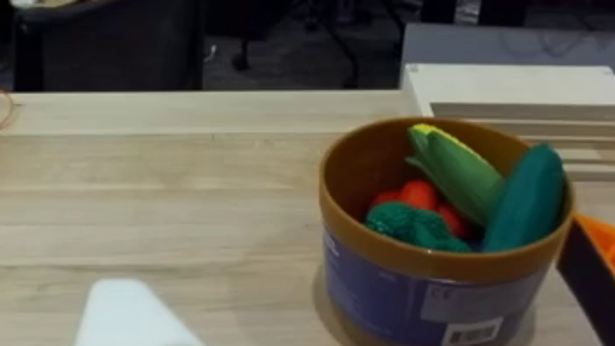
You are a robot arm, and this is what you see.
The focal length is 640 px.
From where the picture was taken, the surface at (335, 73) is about 267.4 cm away.
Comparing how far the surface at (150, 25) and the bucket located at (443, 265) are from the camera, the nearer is the bucket located at (443, 265).
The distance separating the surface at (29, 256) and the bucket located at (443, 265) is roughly 28.9 cm.
